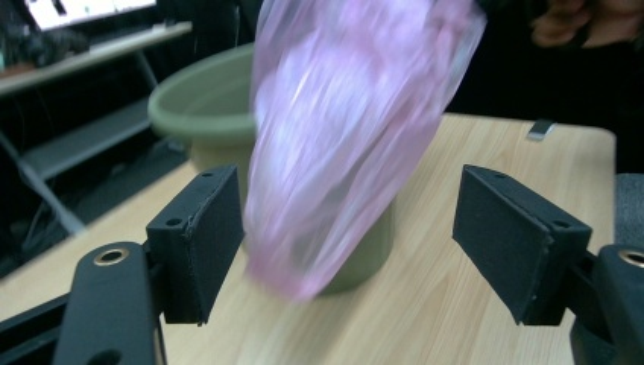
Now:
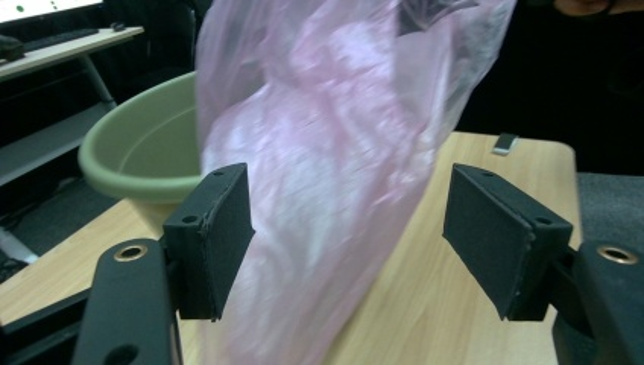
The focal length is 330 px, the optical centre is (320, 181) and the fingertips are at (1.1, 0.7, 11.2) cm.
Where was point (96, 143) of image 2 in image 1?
[160, 103]
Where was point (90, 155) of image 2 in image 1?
[158, 108]
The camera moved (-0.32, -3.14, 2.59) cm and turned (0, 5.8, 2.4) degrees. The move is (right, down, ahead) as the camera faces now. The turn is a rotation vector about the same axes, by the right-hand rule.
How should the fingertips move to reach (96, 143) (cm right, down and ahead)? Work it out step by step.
Same point in image 1: (160, 103)
Lens distortion: small
With the camera's turn undone = (160, 103) rotated by (0, -5.8, -2.4) degrees = (113, 106)
Disparity in y = 106 - 143 = -37 px
Pixels from centre = 106 - 181 = -75 px
Depth = (focal length × move down - pixels from centre × move ahead) / disparity = (330 × (-3.14) - (-75) × 2.59) / (-37) = (-1036.2 - (-194.25)) / (-37) = -841.95 / (-37) = 22.8 cm
Right of the camera ≈ -15.6 cm
Down from the camera ≈ -2.7 cm
Offset = (right, down, depth) - fingertips = (-15.6, -2.7, 22.8) - (1.1, 0.7, 11.2) = (-16.7, -3.4, 11.6) cm
Between the fingers? no
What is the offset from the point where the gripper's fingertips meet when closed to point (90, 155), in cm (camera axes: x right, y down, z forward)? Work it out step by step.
Same point in image 1: (158, 108)
Lens distortion: small
With the camera's turn undone = (158, 108) rotated by (0, -5.8, -2.4) degrees = (111, 112)
Disparity in y = 112 - 155 = -43 px
Pixels from centre = 112 - 181 = -69 px
Depth = (focal length × move down - pixels from centre × move ahead) / disparity = (330 × (-3.14) - (-69) × 2.59) / (-43) = (-1036.2 - (-178.71)) / (-43) = -857.49 / (-43) = 19.9 cm
Right of the camera ≈ -14.0 cm
Down from the camera ≈ -1.6 cm
Offset = (right, down, depth) - fingertips = (-14.0, -1.6, 19.9) - (1.1, 0.7, 11.2) = (-15.1, -2.3, 8.7) cm
Between the fingers? no
